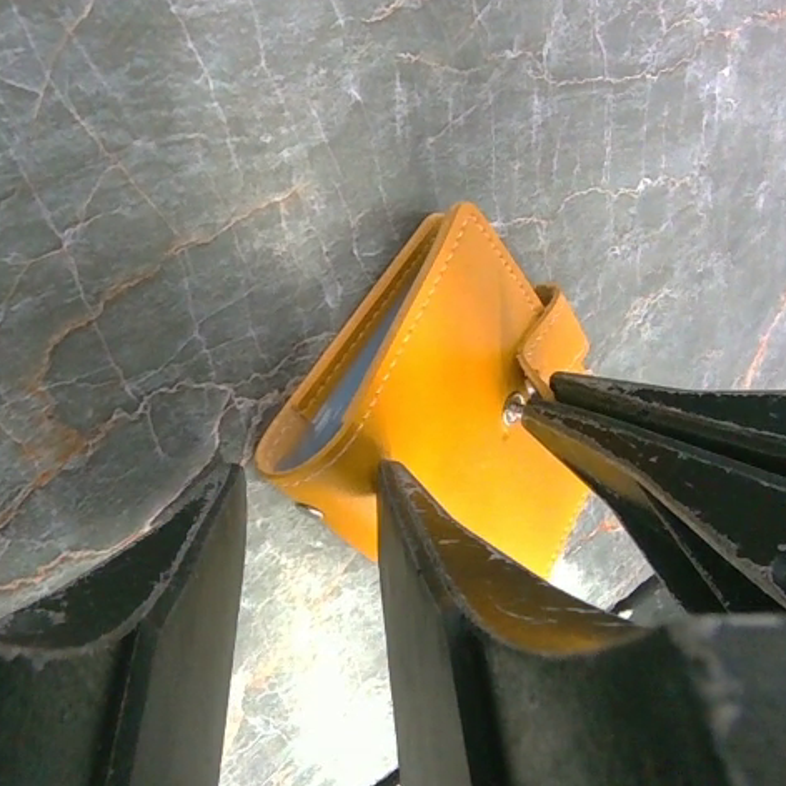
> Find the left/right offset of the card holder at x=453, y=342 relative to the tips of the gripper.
The horizontal offset in the image from the tool tip to the card holder at x=453, y=342 is 0.032m right.
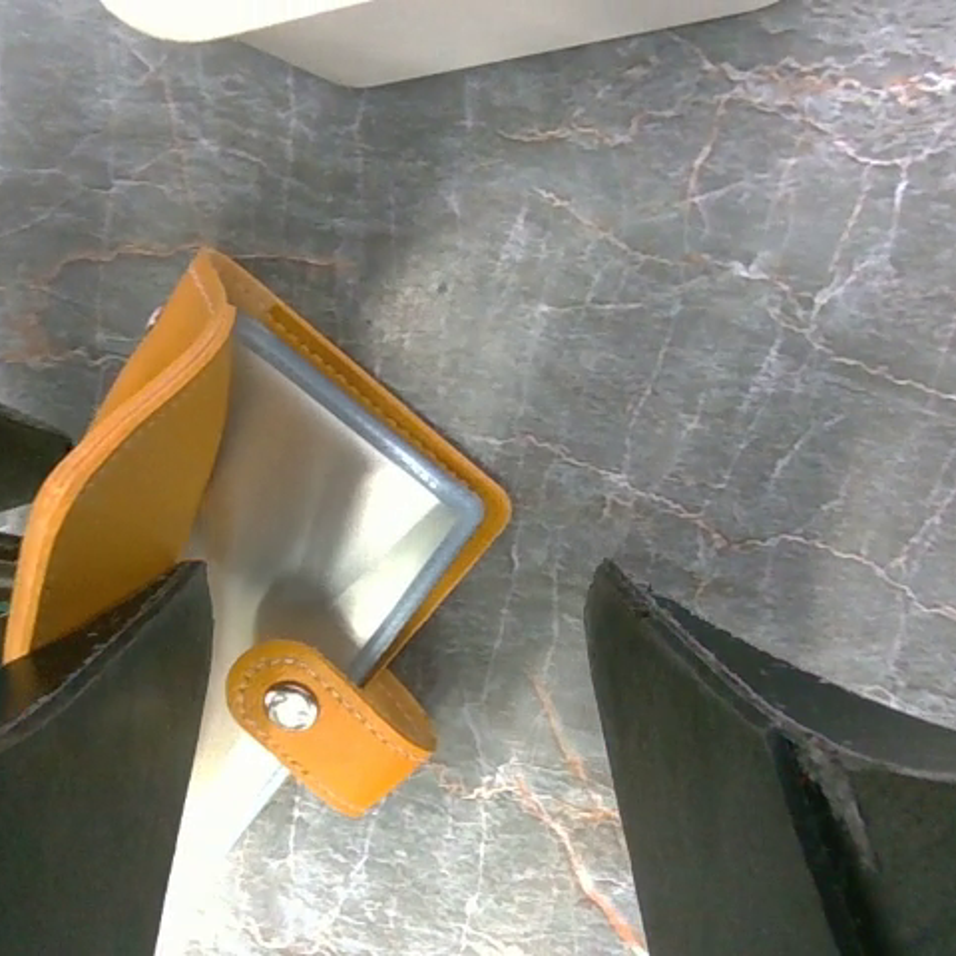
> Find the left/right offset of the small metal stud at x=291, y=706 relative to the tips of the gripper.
The horizontal offset in the image from the tool tip to the small metal stud at x=291, y=706 is 0.018m left.
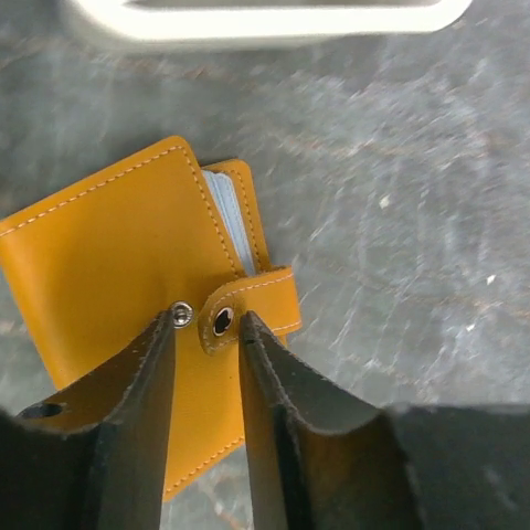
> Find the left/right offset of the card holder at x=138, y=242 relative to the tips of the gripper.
The horizontal offset in the image from the tool tip to the card holder at x=138, y=242 is 0.020m left.
